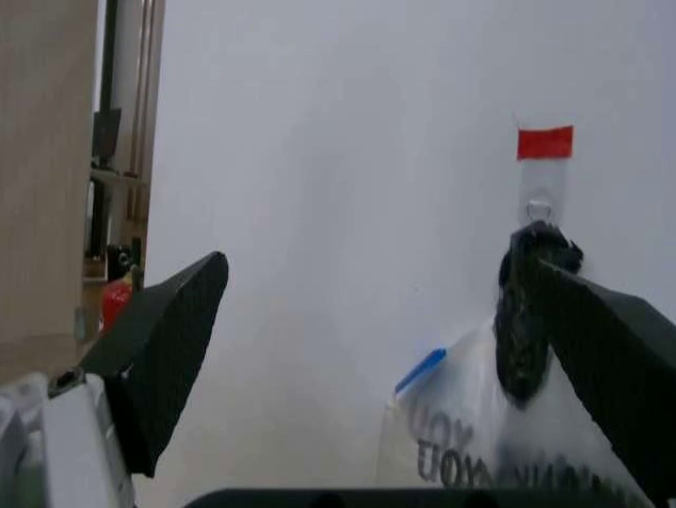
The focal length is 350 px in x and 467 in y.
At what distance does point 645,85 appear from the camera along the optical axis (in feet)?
1.097

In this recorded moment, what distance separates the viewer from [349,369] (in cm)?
49.6

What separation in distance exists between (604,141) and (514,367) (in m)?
0.194

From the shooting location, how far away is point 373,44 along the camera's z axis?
497 mm

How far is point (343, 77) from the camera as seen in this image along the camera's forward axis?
1.719 ft

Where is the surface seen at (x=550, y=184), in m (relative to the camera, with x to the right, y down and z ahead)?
(0.229, -0.056, 0.372)

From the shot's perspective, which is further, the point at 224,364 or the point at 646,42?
the point at 224,364

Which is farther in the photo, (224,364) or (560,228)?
(224,364)

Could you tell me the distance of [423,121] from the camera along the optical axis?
17.81 inches

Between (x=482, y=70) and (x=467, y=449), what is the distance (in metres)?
0.325

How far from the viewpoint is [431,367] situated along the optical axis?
0.383m

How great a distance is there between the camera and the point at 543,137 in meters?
0.378

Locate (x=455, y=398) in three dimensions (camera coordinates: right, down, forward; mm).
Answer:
(130, 120, 380)

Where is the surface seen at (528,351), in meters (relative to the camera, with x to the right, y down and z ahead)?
(0.191, 0.074, 0.346)

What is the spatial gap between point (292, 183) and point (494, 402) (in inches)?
14.92

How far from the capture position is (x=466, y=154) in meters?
0.421

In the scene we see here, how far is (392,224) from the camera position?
1.539 feet

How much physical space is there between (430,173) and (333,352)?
23.5 centimetres

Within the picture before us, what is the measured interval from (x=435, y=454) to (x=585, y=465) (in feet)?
0.464

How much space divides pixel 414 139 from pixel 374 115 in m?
0.068

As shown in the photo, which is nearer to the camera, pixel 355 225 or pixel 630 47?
pixel 630 47
